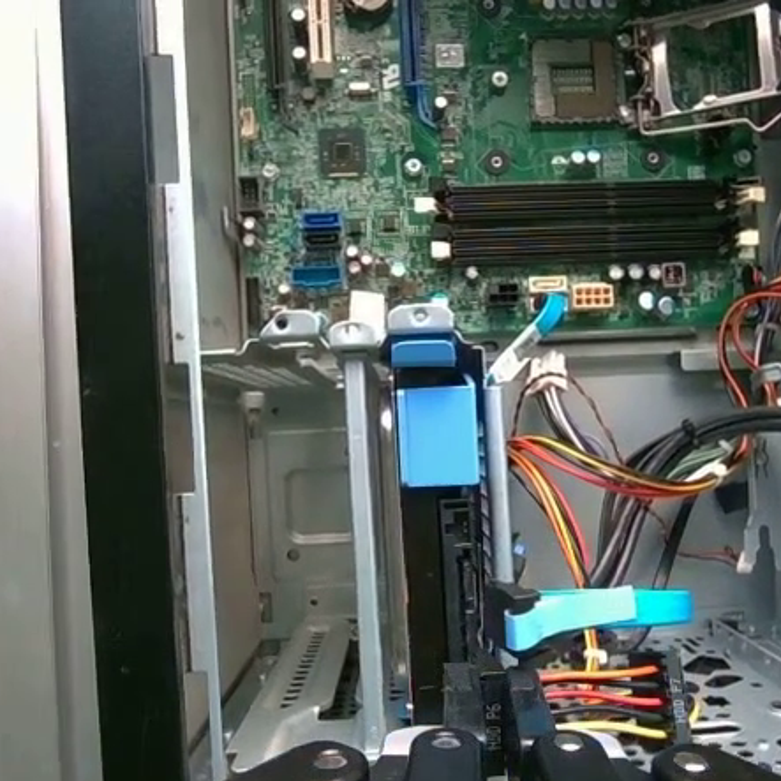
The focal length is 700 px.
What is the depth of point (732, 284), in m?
0.338
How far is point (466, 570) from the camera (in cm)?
19.2
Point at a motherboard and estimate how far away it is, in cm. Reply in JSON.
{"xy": [445, 150], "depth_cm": 32.9}
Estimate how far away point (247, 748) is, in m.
0.197
